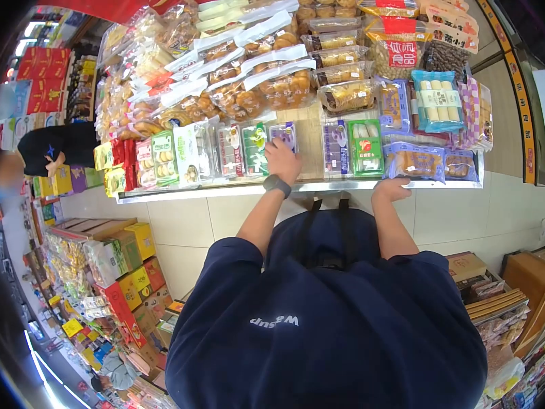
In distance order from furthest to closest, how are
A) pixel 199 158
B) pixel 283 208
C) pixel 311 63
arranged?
pixel 283 208
pixel 199 158
pixel 311 63

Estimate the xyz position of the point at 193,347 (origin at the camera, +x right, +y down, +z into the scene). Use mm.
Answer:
(-95, 169, 192)

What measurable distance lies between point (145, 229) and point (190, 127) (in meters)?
1.713

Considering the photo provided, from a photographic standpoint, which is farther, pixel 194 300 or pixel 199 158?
pixel 199 158

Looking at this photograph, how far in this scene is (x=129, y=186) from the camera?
2.428 ft

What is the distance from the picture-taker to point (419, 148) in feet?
1.462

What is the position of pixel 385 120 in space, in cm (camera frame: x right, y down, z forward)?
(31.9, -24.4, 49.9)

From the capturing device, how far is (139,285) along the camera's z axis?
1688 mm

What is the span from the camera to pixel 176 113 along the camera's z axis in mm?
627

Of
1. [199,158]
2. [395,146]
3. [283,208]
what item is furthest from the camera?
[283,208]

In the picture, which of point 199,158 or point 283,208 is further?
point 283,208

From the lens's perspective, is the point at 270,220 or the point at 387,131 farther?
the point at 387,131

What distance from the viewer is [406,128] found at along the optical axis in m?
0.487

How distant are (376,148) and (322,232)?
287 mm

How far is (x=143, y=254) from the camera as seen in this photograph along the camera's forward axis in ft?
5.878

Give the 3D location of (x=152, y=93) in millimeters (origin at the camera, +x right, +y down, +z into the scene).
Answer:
(-444, -409, 593)

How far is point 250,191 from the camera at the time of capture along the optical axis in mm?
931

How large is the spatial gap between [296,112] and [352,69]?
0.235m

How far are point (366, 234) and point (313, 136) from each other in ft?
1.124

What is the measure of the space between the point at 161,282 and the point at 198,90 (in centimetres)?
219.5

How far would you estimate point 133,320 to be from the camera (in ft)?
4.513

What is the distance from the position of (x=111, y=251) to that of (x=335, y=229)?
1832 millimetres

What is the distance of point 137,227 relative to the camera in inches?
70.65
